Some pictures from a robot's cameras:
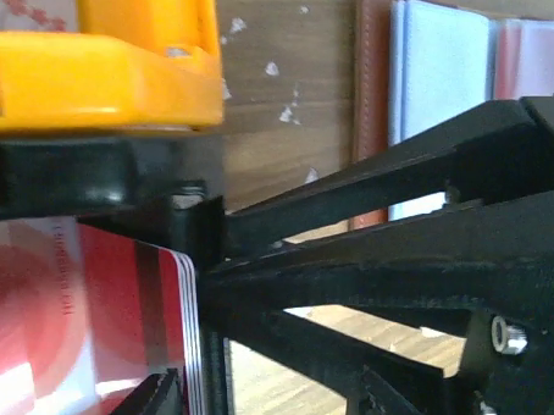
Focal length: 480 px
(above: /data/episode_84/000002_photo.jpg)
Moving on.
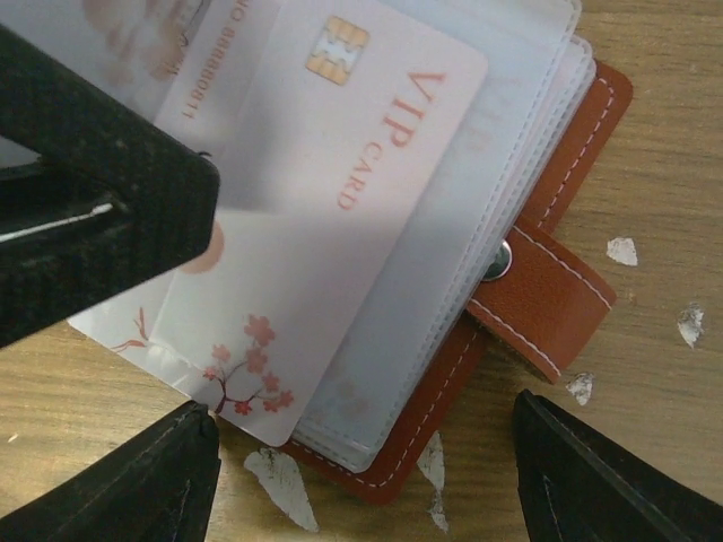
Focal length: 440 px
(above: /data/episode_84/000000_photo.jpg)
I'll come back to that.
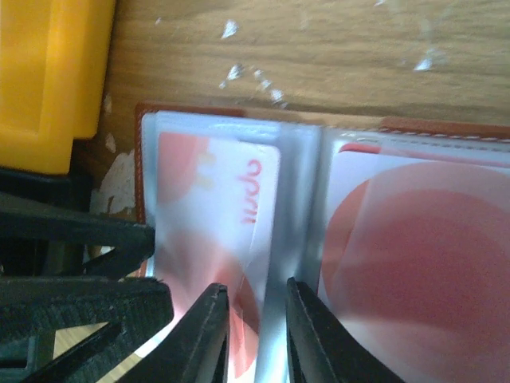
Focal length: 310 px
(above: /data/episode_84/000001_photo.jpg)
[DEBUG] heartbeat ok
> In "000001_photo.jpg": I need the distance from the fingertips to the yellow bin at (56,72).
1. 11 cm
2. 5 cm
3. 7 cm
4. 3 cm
1
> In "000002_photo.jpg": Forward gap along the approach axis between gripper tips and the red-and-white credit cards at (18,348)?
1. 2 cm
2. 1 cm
1
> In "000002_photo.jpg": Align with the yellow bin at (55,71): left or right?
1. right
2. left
2
